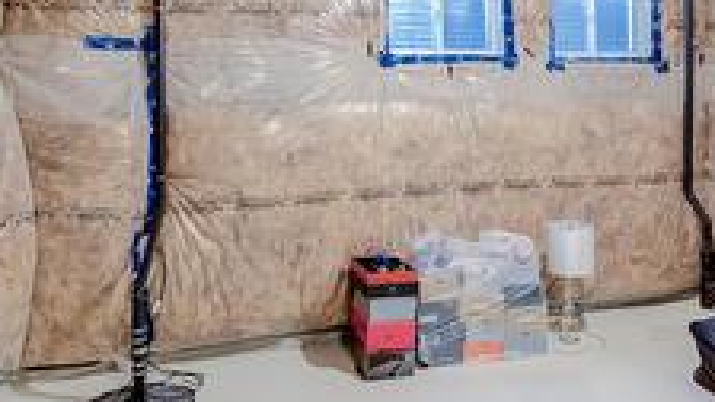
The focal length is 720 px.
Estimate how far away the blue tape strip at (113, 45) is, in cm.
373.0
